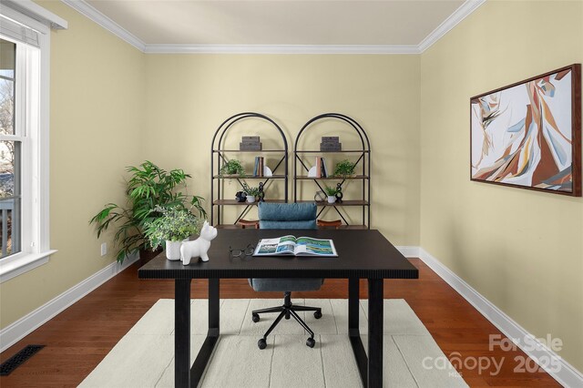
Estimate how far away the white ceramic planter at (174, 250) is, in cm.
185.8
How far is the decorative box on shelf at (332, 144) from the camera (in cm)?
434.8
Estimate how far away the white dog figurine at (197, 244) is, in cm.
182.6
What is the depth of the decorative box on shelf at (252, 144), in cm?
434.4
